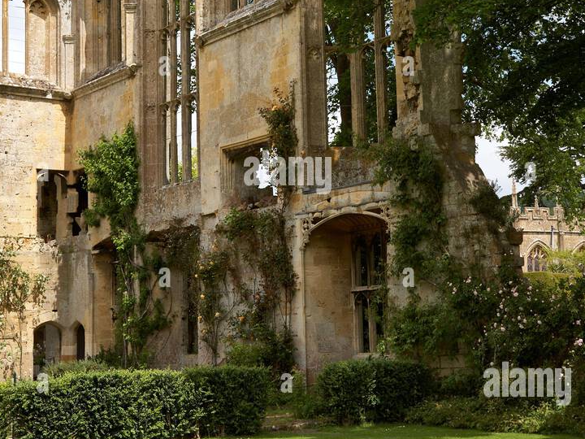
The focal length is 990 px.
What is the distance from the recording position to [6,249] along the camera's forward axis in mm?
24254

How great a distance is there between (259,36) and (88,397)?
982 cm

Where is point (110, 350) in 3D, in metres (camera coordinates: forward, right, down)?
(23.40, -4.32, 3.11)

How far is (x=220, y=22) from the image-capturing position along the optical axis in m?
20.6

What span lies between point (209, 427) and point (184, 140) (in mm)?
10896

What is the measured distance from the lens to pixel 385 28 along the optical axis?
707 inches

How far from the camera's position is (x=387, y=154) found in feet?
51.0

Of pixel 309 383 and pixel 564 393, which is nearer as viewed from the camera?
pixel 564 393

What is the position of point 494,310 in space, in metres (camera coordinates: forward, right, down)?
(13.71, 2.80, 1.25)

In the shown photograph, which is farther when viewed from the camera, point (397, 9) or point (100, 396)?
point (397, 9)

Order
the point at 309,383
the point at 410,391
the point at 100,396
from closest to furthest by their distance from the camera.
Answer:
the point at 100,396, the point at 410,391, the point at 309,383

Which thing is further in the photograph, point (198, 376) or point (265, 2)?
point (265, 2)

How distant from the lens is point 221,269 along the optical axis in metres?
19.4

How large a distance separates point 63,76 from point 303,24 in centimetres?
1010

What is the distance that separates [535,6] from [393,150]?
10.2ft

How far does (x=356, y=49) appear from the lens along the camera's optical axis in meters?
17.1

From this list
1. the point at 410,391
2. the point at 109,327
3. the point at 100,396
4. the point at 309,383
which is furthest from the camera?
the point at 109,327

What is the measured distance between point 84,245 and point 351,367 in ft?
41.6

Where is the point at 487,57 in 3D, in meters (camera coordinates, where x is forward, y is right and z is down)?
(15.59, 3.09, -2.56)

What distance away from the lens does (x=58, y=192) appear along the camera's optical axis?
26152mm

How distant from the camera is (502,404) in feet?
41.9

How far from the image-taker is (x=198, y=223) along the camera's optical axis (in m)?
20.7

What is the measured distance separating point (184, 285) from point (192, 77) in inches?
226
